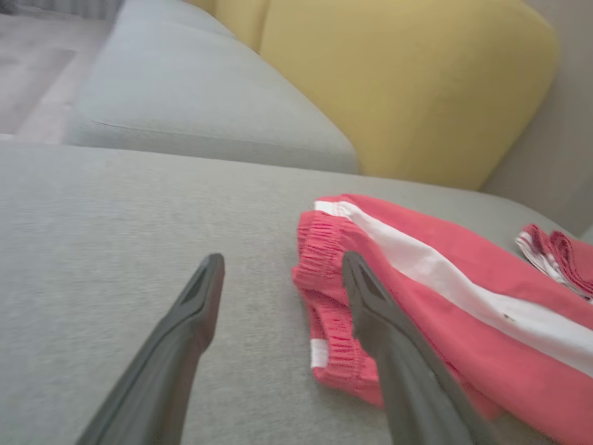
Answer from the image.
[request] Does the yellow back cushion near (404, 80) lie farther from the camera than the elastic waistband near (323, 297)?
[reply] Yep
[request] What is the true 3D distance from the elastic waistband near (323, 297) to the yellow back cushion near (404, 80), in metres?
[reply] About 0.587m apart.
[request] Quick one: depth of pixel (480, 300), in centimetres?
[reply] About 18.9cm from the camera.
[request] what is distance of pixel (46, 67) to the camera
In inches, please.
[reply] Estimated at 56.2in.
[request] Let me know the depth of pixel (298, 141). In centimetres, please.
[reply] Approximately 59.2cm.
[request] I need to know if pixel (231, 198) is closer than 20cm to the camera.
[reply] Nope
